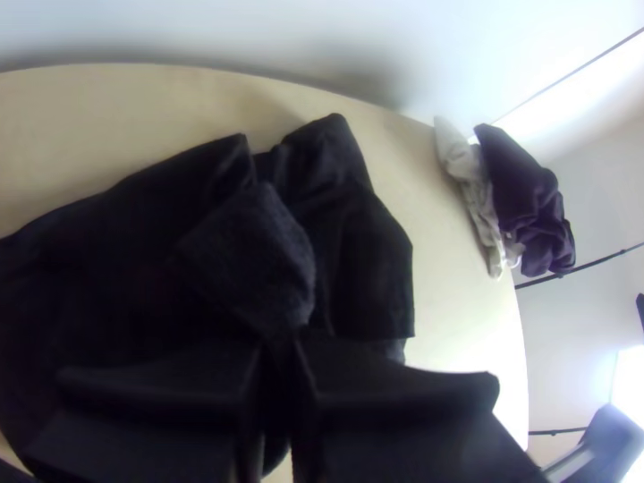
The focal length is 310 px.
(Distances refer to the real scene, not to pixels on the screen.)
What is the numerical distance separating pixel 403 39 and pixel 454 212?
0.322 metres

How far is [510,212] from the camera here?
42.7cm

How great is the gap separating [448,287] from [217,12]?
1.645 ft

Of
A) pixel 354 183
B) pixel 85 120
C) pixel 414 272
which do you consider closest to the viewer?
pixel 85 120

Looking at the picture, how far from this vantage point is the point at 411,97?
2.156ft

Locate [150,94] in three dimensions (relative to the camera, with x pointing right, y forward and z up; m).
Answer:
(-0.161, 0.241, 0.146)

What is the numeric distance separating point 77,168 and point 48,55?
27.8 cm

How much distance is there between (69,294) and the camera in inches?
6.04

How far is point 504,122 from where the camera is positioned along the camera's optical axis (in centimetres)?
85.7

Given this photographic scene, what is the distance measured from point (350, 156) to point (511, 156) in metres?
0.336

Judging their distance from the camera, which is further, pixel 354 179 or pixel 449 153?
pixel 449 153

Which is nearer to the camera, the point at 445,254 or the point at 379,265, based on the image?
the point at 379,265

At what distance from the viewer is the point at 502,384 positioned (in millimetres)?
458

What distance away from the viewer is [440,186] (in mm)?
488

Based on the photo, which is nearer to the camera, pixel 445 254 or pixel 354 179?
pixel 354 179

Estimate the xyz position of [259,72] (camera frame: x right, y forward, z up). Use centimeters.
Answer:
(-9.7, 46.4, 29.2)

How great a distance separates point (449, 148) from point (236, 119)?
14.80 inches

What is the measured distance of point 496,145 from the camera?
0.469 metres

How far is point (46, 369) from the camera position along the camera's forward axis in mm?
130

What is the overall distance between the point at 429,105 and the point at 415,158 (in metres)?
0.346

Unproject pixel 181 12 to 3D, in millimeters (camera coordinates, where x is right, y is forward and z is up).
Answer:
(-172, 294, 310)

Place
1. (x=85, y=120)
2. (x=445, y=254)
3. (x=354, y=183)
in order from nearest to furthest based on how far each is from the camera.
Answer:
(x=85, y=120)
(x=354, y=183)
(x=445, y=254)

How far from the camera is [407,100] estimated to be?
0.667m
